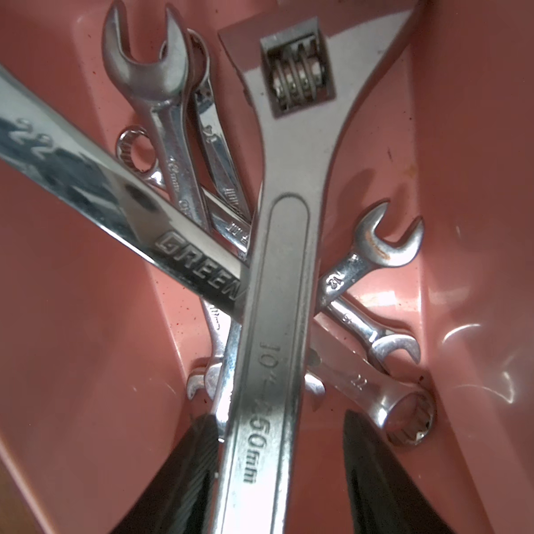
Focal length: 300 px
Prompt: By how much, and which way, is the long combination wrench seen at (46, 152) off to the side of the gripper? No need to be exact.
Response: Left 60 mm.

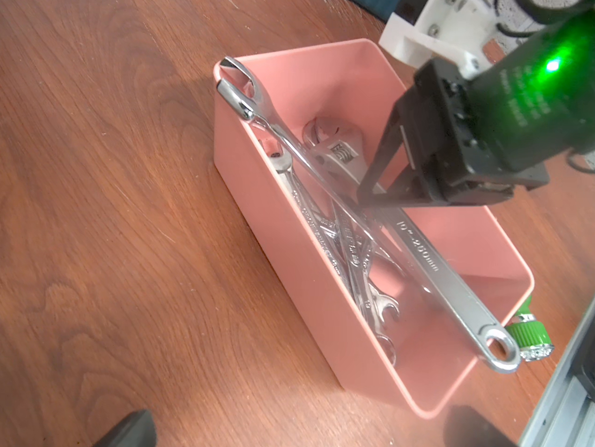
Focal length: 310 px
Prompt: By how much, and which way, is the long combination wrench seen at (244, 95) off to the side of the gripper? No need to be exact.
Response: Left 38 mm.

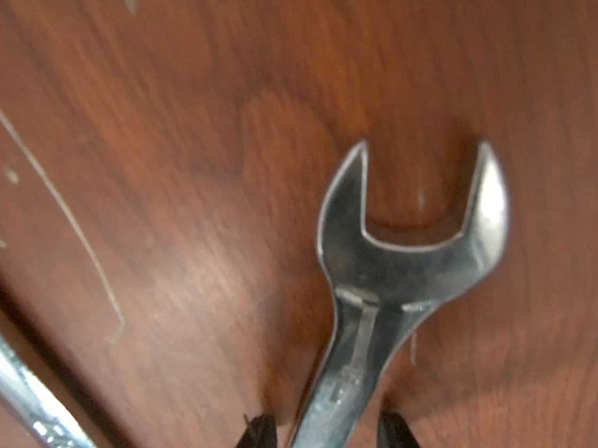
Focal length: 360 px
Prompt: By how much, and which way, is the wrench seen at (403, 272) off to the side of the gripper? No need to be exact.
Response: Right 12 mm.

